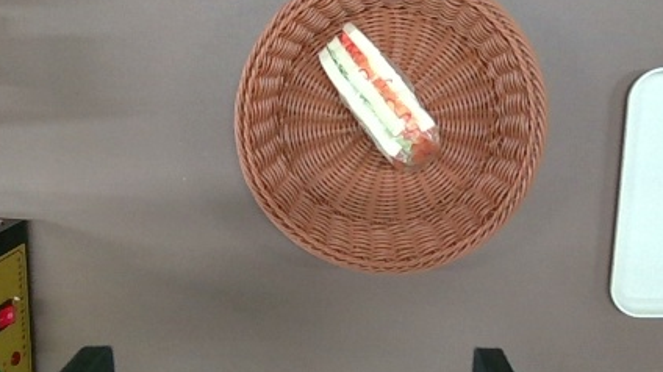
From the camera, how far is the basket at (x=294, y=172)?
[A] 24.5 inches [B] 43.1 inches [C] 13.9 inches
[A] 24.5 inches
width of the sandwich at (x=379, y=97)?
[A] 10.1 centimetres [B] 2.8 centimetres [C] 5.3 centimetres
[C] 5.3 centimetres
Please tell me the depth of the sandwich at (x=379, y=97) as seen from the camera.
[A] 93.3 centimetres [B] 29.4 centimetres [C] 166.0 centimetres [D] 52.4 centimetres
[D] 52.4 centimetres
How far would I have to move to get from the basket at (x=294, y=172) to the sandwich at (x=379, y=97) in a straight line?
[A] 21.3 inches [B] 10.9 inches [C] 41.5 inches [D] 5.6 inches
[D] 5.6 inches
